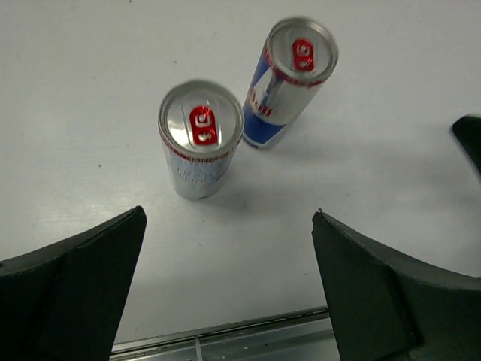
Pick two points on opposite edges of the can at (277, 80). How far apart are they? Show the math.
Actual size: about 4.8 cm
Edge pixels: (255, 69), (312, 97)
Apparent size = sqrt((312 - 255)^2 + (97 - 69)^2) = 64 px
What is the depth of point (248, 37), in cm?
35.7
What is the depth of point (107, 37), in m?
0.326
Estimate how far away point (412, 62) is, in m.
0.391
